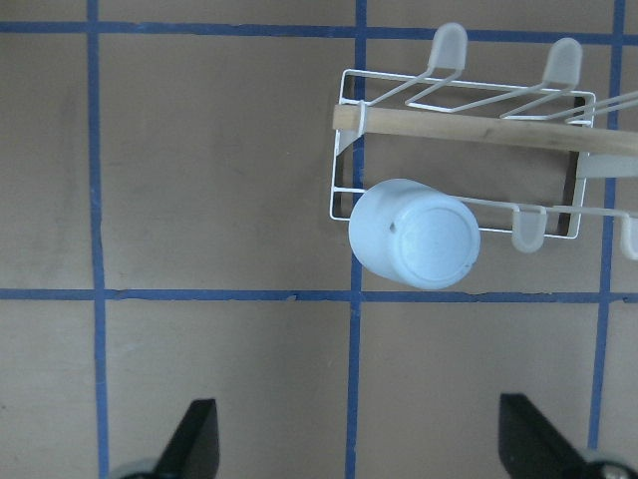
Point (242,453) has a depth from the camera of 45 cm.
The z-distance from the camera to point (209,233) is 43 cm.
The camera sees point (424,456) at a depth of 45 cm.
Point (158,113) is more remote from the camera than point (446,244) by 14 cm.
